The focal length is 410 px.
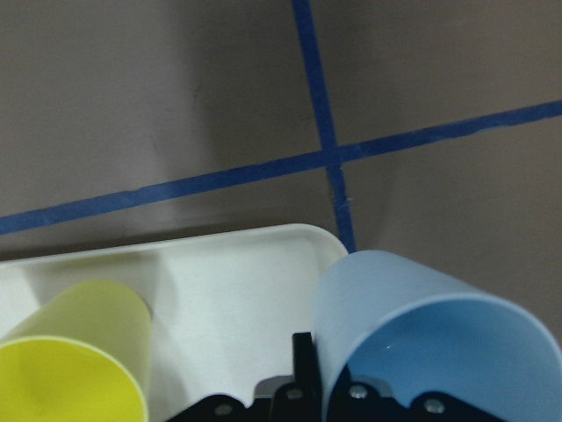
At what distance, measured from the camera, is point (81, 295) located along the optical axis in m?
0.209

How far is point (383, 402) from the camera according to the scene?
0.366 ft

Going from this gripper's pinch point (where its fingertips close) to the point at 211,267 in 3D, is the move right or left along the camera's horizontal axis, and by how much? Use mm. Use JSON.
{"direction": "left", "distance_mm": 56}

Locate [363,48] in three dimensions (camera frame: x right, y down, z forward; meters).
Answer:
(0.046, -0.095, 0.236)

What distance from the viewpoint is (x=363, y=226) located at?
26.1 centimetres

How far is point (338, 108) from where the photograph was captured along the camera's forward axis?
24.2 cm

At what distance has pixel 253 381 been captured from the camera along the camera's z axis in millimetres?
269

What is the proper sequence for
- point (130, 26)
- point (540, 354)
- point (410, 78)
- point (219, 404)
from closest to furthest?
point (219, 404) < point (540, 354) < point (130, 26) < point (410, 78)

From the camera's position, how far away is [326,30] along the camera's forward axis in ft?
0.757

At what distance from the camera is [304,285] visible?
0.850ft

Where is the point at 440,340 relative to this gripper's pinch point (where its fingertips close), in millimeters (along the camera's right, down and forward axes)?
(57, -1, 21)

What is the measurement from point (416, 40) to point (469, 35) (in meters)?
0.034

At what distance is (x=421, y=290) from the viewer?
0.135 metres

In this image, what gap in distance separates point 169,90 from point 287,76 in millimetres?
66

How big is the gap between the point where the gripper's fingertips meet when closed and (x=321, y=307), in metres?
0.020

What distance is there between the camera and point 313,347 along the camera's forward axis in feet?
0.481

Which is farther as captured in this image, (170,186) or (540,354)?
(170,186)

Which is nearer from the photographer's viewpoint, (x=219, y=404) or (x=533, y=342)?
(x=219, y=404)

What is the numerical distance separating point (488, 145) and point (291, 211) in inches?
5.31

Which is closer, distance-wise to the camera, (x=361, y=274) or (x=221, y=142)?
(x=361, y=274)

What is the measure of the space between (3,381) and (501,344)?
0.675 feet

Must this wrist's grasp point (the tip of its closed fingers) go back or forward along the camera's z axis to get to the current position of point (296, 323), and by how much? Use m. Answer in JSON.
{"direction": "forward", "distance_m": 0.104}

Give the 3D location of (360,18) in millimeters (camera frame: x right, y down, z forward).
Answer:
(44, -111, 232)

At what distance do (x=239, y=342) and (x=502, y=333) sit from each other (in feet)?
0.518

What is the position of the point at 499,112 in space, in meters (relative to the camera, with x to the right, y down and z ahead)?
(0.137, -0.063, 0.259)

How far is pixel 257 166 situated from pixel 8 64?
13.9 cm

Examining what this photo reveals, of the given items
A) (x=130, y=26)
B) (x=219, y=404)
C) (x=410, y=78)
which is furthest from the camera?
(x=410, y=78)
